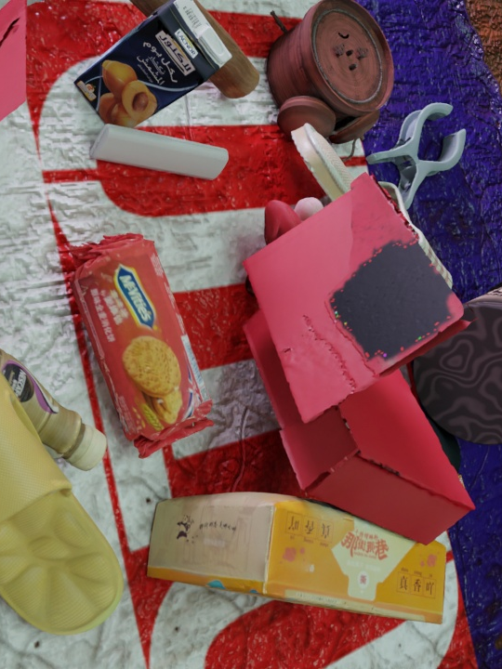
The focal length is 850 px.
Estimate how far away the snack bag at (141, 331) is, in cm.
67.9
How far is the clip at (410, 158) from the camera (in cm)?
95.3
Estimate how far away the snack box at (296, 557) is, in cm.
69.0
